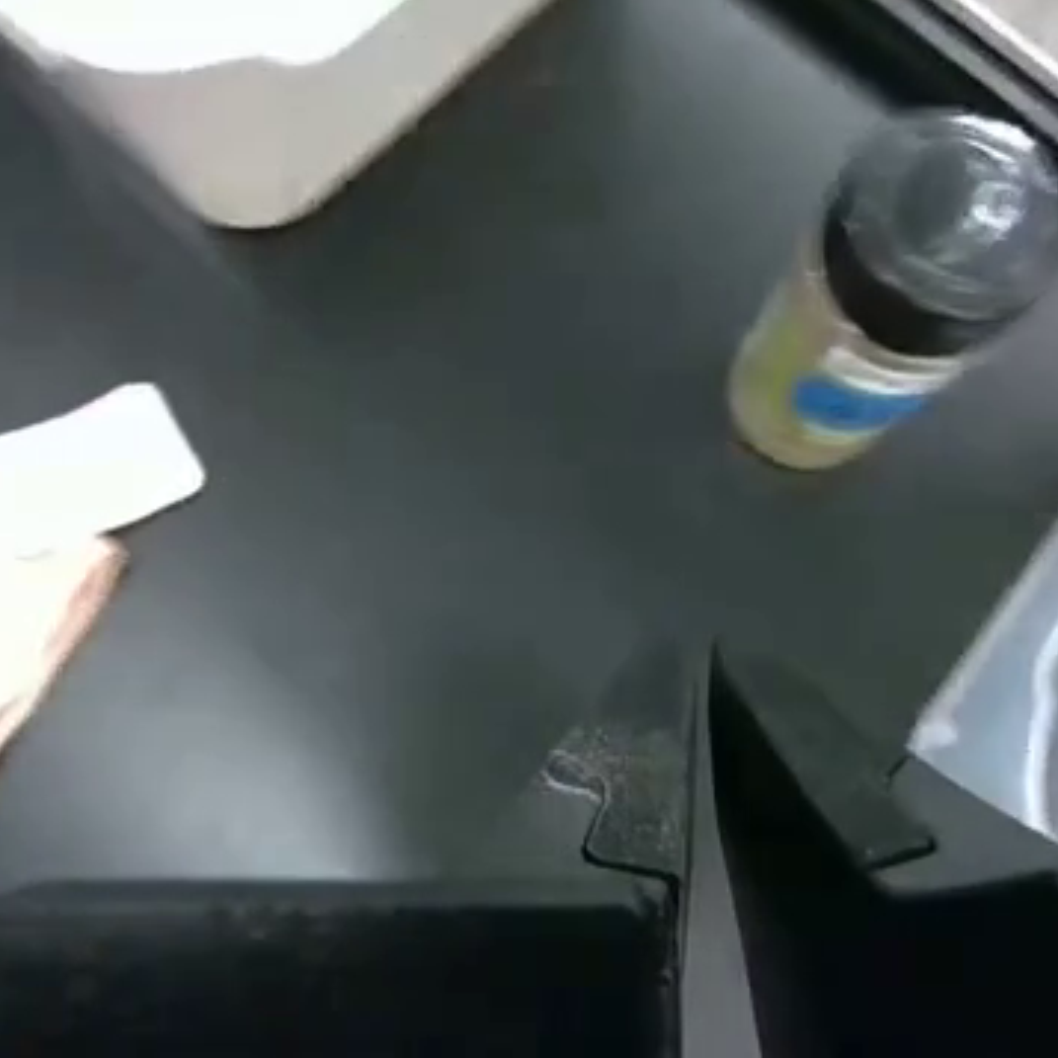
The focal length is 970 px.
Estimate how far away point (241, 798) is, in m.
0.239
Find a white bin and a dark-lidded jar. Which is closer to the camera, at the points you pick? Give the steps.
White bin: at (259, 84), depth ~ 21.4 cm
Dark-lidded jar: at (937, 247), depth ~ 17.4 cm
Comparison: 17.4 < 21.4
Answer: dark-lidded jar
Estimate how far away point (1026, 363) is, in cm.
28.8
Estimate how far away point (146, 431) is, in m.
0.255
